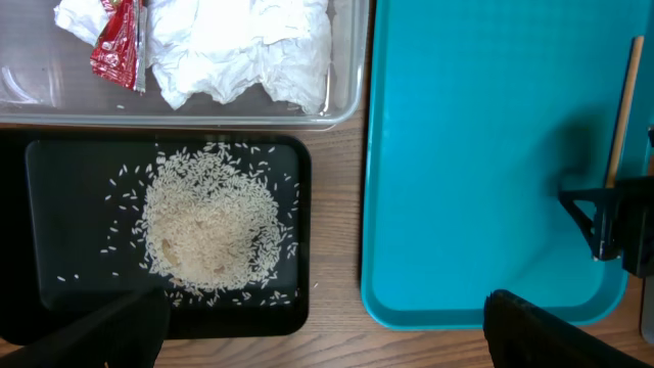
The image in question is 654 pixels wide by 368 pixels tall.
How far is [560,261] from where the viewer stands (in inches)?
14.63

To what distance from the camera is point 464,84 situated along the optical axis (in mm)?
331

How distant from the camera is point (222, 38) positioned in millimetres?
272

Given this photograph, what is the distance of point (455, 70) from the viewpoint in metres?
0.328

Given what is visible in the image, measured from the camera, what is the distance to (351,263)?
0.349 metres

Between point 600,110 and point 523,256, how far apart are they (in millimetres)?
174

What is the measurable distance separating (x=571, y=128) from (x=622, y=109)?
5.8cm

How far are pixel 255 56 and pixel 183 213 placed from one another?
16.2 cm

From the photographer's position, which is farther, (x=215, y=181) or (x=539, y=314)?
(x=215, y=181)

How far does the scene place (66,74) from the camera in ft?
0.962

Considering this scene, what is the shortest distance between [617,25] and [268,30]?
0.354 m

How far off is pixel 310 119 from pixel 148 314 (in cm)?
25.1

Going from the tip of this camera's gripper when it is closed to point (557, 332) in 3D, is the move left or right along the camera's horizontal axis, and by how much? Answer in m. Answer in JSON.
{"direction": "right", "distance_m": 0.049}

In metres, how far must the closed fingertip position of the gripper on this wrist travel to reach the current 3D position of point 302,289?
0.261

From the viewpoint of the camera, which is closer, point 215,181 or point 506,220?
point 215,181

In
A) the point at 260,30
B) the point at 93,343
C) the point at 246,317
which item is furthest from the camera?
the point at 246,317

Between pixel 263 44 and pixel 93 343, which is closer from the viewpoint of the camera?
pixel 93 343

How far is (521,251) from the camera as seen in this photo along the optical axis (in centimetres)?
36.5

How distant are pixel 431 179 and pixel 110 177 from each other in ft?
1.025

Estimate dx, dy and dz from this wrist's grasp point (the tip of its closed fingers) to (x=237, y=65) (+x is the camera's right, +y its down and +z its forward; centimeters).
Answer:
(-7.6, -13.5, 18.7)

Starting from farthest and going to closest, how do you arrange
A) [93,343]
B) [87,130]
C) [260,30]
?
[87,130]
[260,30]
[93,343]

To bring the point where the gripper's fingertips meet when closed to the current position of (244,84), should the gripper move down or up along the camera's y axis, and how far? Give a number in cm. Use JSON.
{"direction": "up", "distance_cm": 12.2}

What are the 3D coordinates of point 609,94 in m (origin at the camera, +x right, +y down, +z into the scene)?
(0.298, -0.096, 0.347)

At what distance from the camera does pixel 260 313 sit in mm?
343

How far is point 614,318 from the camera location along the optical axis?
39.3cm

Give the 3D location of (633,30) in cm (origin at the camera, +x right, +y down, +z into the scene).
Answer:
(31.4, -16.0, 34.0)

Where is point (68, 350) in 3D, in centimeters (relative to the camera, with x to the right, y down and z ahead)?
(-4.7, 3.0, 6.0)
